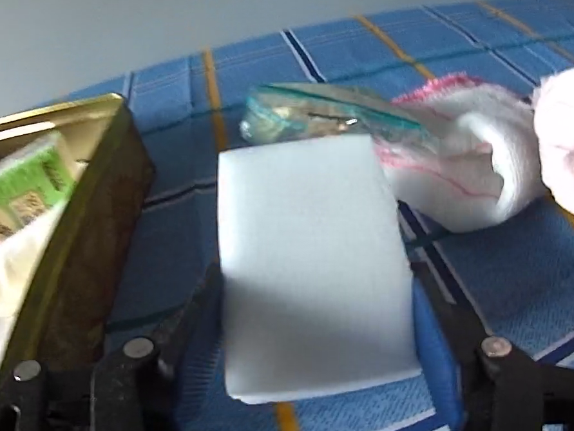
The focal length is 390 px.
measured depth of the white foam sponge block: 109 mm
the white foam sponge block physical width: 53 mm
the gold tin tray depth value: 118 mm
